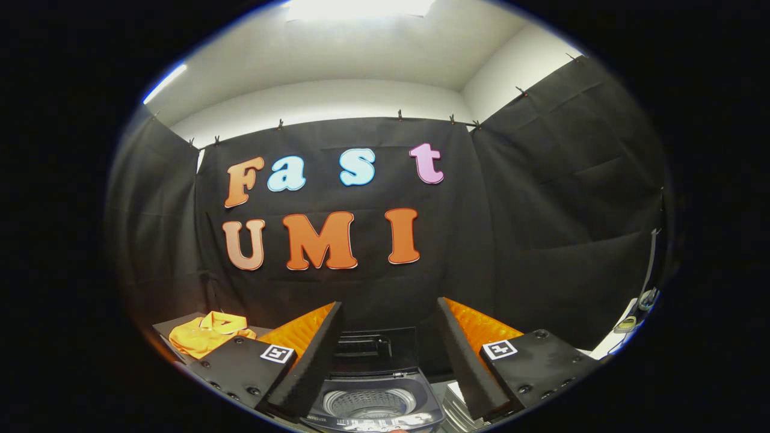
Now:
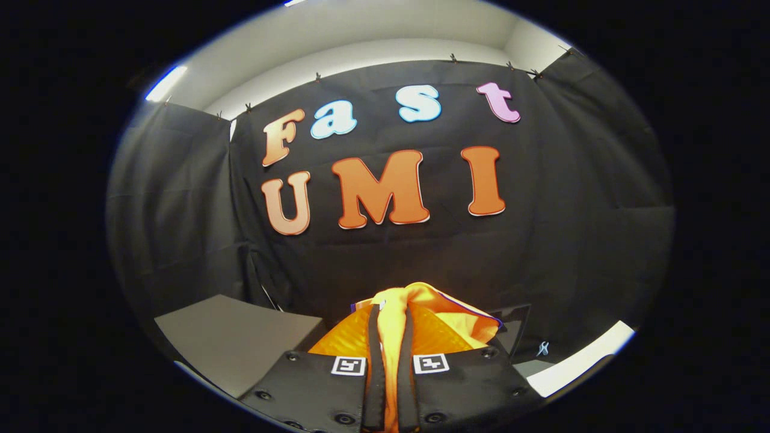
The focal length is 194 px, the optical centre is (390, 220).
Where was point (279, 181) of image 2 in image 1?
[238, 224]
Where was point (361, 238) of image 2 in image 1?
[304, 277]
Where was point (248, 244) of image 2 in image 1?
[208, 273]
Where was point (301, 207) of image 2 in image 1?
[256, 248]
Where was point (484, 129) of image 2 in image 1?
[408, 191]
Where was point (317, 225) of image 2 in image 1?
[269, 264]
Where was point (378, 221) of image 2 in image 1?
[317, 266]
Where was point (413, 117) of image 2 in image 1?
[350, 181]
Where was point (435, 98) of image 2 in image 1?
[371, 163]
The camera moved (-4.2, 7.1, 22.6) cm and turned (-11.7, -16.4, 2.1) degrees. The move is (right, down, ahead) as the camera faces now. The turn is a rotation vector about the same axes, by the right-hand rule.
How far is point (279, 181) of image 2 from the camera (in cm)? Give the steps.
Match in image 1: (238, 224)
Lens distortion: too large to triangulate
Depth ≈ 81.7 cm
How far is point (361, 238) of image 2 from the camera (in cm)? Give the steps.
Match in image 1: (304, 277)
Lens distortion: too large to triangulate
Depth ≈ 78.9 cm
